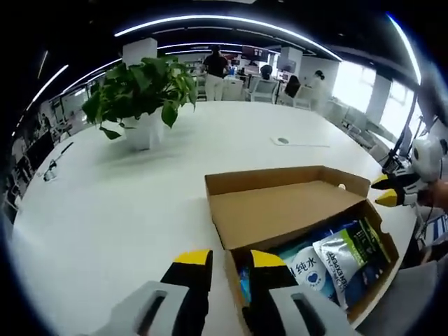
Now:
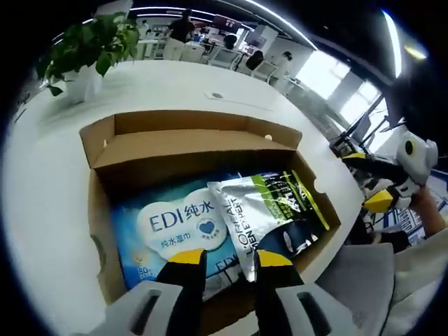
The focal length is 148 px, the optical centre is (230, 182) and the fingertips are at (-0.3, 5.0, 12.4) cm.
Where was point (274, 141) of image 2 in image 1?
[347, 190]
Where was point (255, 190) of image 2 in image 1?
[343, 243]
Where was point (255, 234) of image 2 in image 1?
[345, 277]
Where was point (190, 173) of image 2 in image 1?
[299, 237]
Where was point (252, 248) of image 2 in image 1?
[344, 287]
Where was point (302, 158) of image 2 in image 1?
[372, 205]
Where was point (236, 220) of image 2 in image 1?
[333, 270]
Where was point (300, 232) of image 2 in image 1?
[372, 270]
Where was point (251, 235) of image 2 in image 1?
[343, 279]
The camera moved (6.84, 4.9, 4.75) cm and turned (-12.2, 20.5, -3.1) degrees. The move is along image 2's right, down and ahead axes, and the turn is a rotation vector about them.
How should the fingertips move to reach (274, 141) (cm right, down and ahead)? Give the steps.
Match in image 1: (347, 190)
Lens distortion: too large to triangulate
Depth by eye ≈ 28.2 cm
Right of the camera ≈ 8.9 cm
Down from the camera ≈ -8.4 cm
From the fingertips = (right, down, depth) − fingertips = (8.9, -8.4, 28.2) − (-0.3, 5.0, 12.4) = (9.2, -13.4, 15.8) cm
Between the fingers? no
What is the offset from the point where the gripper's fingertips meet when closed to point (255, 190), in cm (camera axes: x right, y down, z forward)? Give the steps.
Match in image 1: (343, 243)
Lens distortion: too large to triangulate
Depth by eye ≈ 18.6 cm
Right of the camera = (x − centre x) × depth / focal length = (255 − 230) × 18.6 / 148 = 3.1 cm
Down from the camera = (y − centre y) × depth / focal length = (190 − 182) × 18.6 / 148 = 1.0 cm
From the fingertips = (right, down, depth) − fingertips = (3.1, 1.0, 18.6) − (-0.3, 5.0, 12.4) = (3.4, -4.0, 6.2) cm
Between the fingers? no
